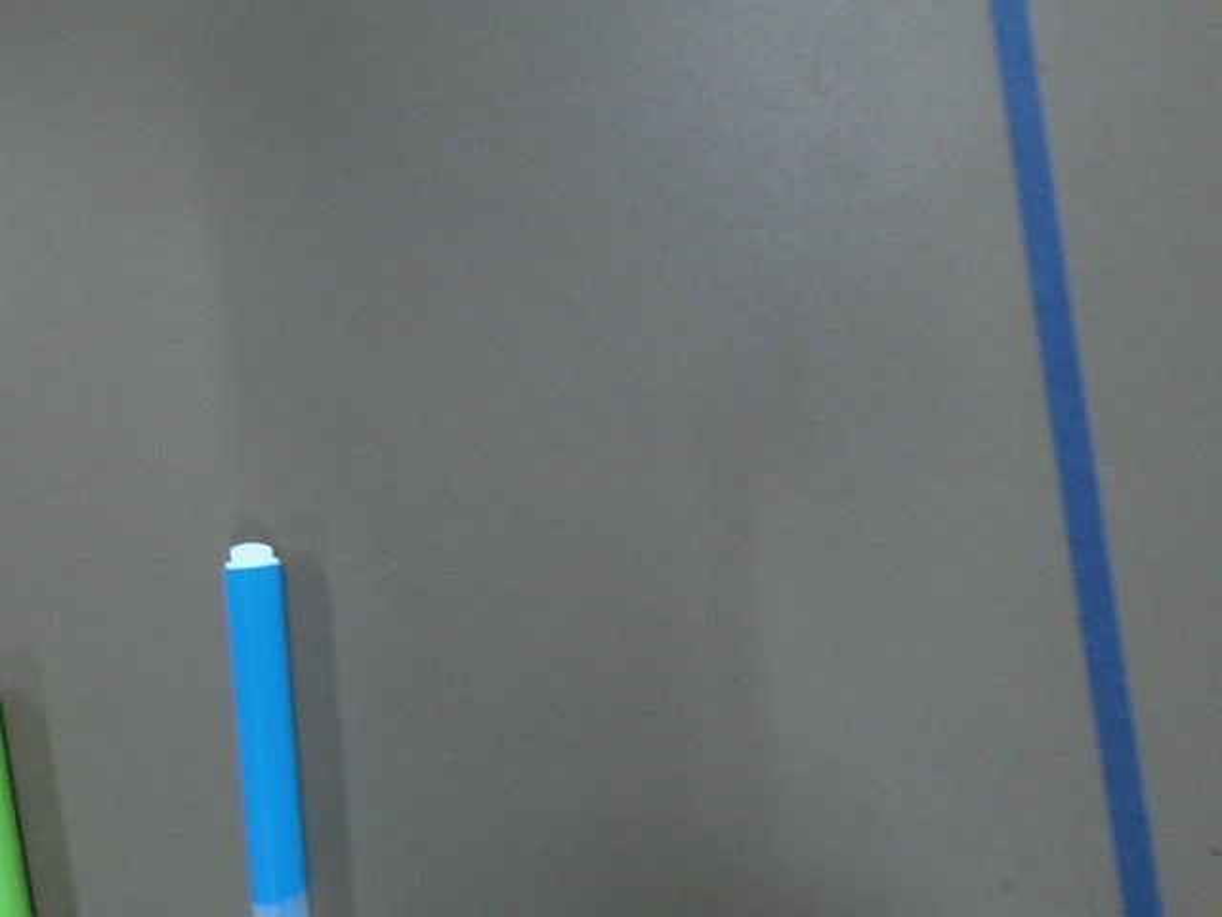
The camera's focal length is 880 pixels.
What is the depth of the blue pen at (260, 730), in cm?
24.0
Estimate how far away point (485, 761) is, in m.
0.253
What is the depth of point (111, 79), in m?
0.276
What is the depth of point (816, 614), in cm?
24.6
